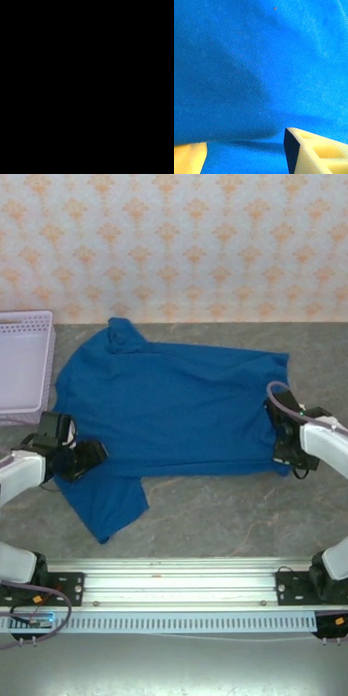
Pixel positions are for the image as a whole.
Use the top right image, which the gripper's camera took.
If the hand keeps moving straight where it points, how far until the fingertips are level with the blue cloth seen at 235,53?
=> 1.6 centimeters
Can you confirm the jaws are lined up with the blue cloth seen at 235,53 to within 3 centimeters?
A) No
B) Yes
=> A
